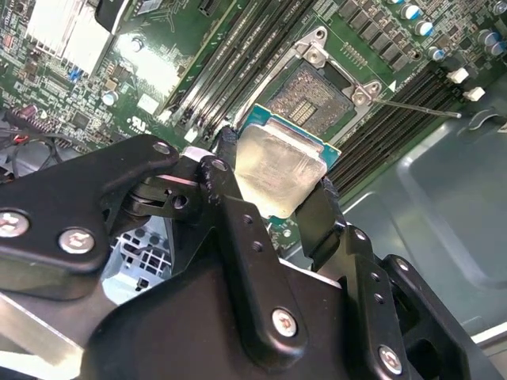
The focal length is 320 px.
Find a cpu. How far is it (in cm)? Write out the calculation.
Pixel: (281, 169)
Endpoints: (236, 145), (312, 189)
Span in the image = √((312 - 236)² + (189 - 145)²) = 88 px
Real span ≈ 4.1 cm
Depth = focal length · real span / span in the image = 320 · 4.1 / 88 = 14.9 cm
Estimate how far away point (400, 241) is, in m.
0.217
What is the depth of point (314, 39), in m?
0.207
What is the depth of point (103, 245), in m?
0.063
